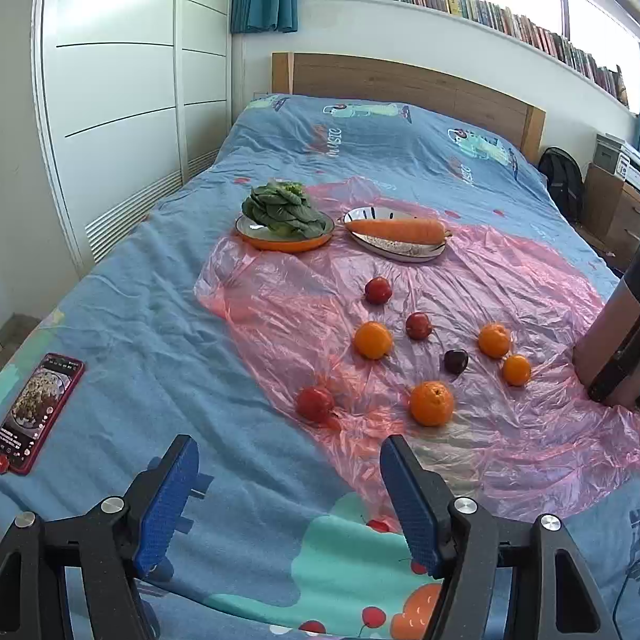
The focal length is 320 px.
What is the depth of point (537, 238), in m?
0.664
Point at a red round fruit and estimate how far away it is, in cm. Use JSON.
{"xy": [315, 403], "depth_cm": 28.9}
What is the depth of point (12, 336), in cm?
103.7
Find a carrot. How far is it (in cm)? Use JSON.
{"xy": [423, 232], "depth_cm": 50.3}
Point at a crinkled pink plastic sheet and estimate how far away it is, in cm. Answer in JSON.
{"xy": [535, 448], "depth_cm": 25.6}
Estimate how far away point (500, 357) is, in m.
0.345
